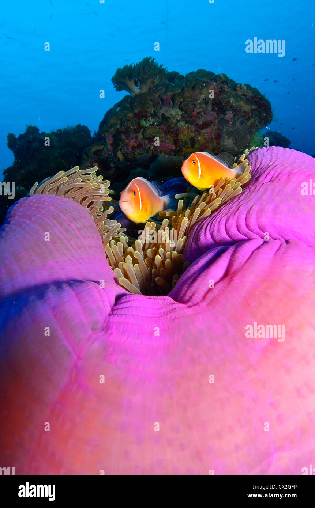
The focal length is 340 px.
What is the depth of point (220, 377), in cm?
26.5
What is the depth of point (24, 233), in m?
0.374
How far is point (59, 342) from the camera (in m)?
0.272
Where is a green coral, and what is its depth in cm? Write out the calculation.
Position in the image: (139, 76)
Edge pixels: (113, 84), (165, 68)
Apparent size = √((165 - 113)² + (84 - 68)²) = 54 px
Physical size ≈ 18.5 cm
Depth = focal length × physical size / apparent size = 340 × 18.5 / 54 = 116.5 cm
